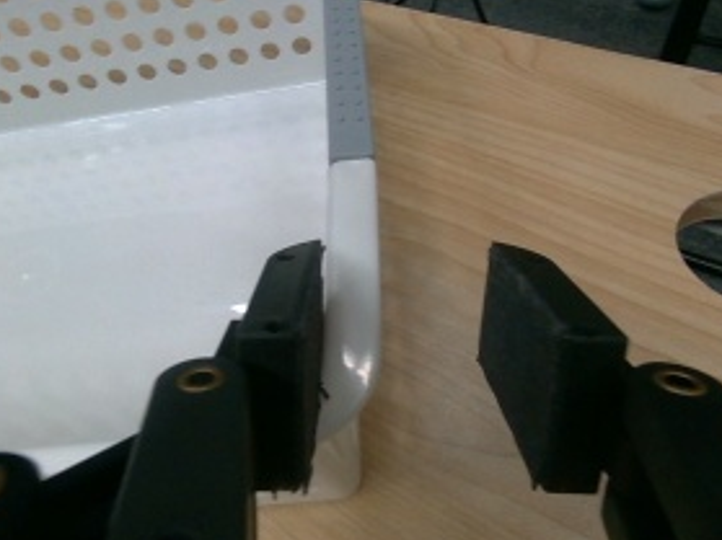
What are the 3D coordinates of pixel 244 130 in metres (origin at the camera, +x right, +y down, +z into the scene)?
(-0.053, -0.064, 0.256)

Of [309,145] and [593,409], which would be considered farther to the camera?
[309,145]

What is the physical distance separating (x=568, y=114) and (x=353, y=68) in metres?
0.120

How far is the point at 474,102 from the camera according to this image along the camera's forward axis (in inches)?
9.85

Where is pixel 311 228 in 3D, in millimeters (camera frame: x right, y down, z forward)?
(-19, -16, 220)

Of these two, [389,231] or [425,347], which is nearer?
[425,347]

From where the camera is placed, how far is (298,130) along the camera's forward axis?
0.824ft

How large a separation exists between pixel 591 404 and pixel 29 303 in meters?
0.218

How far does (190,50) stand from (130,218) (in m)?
0.081

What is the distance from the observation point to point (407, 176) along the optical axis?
230 mm

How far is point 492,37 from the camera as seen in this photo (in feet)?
0.897

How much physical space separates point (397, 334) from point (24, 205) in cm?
18.3

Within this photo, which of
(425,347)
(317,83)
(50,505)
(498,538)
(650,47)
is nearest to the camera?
(50,505)

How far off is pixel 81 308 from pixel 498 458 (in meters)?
0.162

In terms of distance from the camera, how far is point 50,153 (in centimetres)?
26.8

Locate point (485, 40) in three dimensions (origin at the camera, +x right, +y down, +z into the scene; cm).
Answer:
(6.0, -11.2, 27.3)

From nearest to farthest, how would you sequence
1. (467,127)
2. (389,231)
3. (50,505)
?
(50,505), (389,231), (467,127)

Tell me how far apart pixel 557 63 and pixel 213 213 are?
0.169 meters

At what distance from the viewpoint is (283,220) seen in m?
0.224

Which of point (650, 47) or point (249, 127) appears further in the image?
point (650, 47)

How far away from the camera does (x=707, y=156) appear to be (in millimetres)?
217

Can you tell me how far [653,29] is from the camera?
125.9 centimetres

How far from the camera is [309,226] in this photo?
0.725 ft
